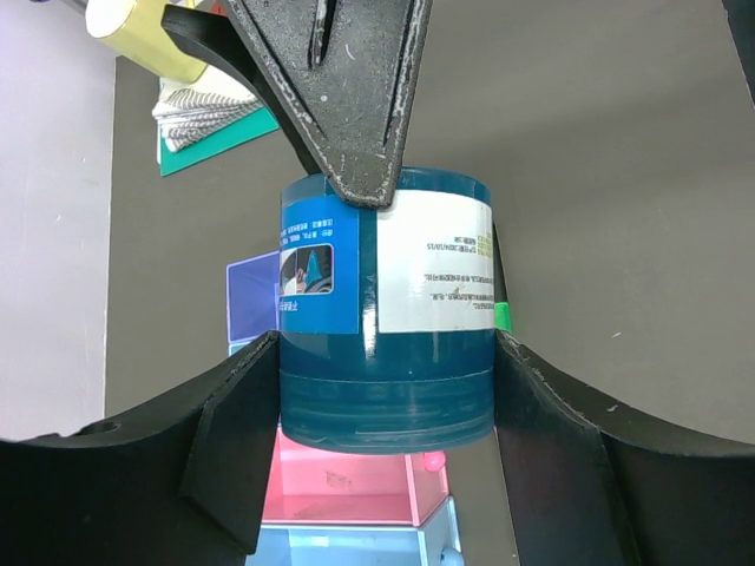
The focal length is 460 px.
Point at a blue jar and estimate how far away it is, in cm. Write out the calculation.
Position in the image: (386, 305)
Opposite edges: (386, 210), (386, 453)
Apparent size = 453 - 210 = 243 px
Physical size: about 5.8 cm
Distance = focal length * physical size / apparent size = 460 * 5.8 / 243 = 11.0 cm
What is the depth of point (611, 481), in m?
0.064
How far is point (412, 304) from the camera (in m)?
0.111
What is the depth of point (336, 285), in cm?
11.3
